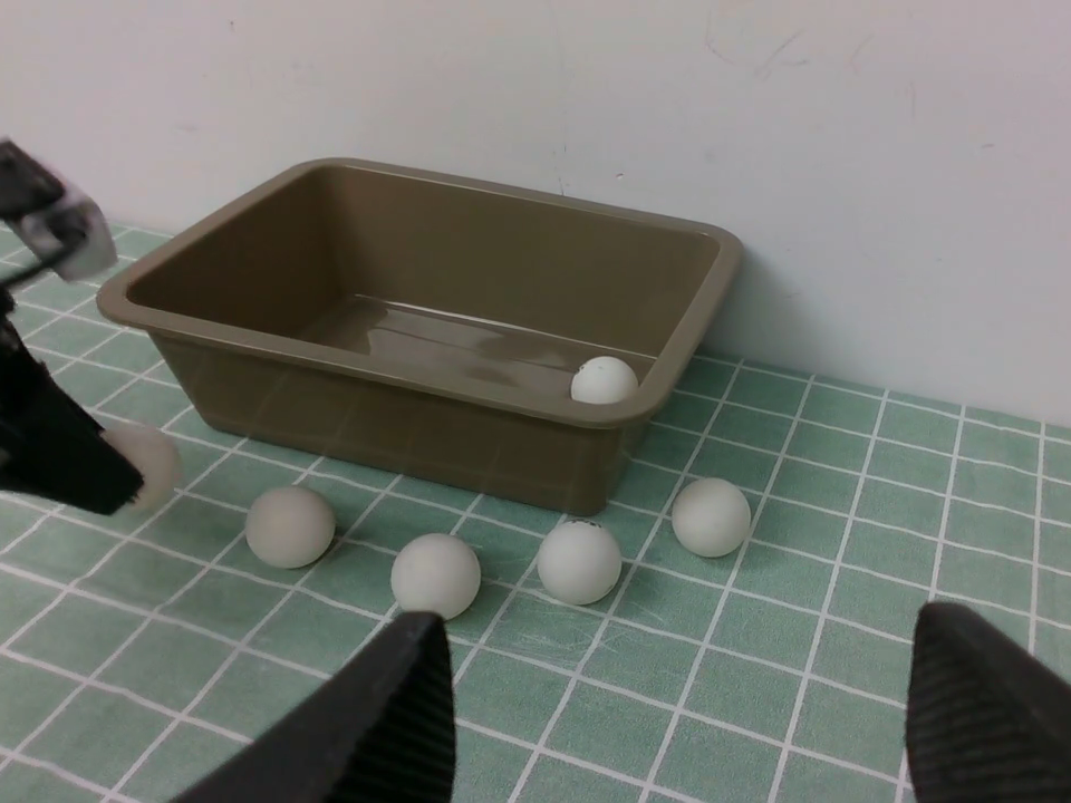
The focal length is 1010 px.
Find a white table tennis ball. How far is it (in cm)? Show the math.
Location: (437, 567)
Opposite edges: (392, 565), (478, 583)
Size in pixels = sqrt((478 - 392)^2 + (583 - 565)^2) = 88 px
Actual size: about 4.0 cm
Depth = focal length * actual size / size in pixels = 1010 * 4.0 / 88 = 45.9 cm
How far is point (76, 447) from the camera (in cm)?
40.0
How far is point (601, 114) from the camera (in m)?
0.624
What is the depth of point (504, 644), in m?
0.465
